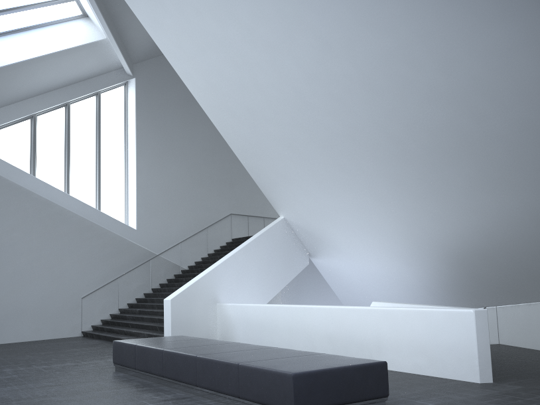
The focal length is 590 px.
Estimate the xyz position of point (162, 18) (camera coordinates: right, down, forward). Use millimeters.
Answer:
(-2466, -4233, 13506)

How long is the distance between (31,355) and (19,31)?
9663mm

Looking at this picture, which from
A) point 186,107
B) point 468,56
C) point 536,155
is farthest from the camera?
point 186,107

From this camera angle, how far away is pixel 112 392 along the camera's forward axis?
345 inches

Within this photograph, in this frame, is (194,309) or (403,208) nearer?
(403,208)

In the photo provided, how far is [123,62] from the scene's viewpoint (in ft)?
69.0

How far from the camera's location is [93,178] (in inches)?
835

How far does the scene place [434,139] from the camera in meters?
10.6

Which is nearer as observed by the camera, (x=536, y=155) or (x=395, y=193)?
(x=536, y=155)

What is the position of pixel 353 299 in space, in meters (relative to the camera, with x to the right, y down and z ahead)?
(3.04, 3.53, 21.48)

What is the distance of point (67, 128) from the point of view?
20.5 meters

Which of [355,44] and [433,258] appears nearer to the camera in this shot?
[355,44]

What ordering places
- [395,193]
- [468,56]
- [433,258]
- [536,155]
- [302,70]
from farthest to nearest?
[433,258]
[395,193]
[302,70]
[536,155]
[468,56]

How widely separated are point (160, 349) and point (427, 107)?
5955 millimetres

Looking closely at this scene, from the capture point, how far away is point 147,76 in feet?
75.4

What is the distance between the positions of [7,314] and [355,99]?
1272 centimetres

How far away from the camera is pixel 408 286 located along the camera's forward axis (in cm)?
1697

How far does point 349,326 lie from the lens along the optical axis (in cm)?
1131

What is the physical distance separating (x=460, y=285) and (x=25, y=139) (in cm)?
1426

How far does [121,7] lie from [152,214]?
766cm

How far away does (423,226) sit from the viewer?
13449mm

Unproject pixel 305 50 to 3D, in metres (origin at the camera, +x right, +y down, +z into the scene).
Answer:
(0.65, -2.80, 10.91)

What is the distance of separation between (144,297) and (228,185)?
6652 mm
